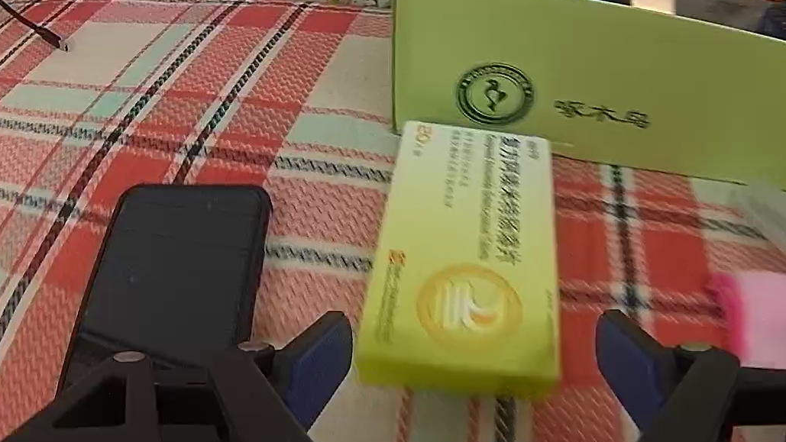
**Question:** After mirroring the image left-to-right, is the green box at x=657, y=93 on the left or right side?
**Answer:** left

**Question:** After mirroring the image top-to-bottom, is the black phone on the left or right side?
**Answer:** left

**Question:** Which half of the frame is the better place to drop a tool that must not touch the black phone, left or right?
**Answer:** right

